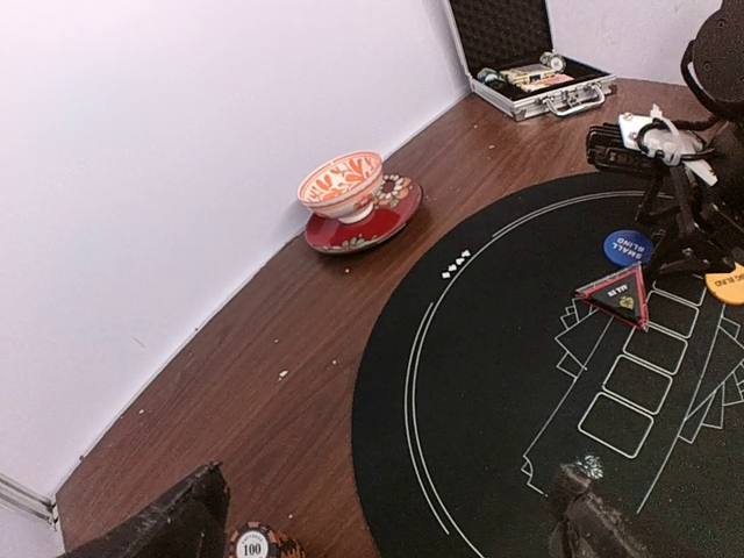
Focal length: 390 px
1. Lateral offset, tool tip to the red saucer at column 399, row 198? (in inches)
right 0.6 inches
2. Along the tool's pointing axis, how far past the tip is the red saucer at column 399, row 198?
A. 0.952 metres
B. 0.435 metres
B
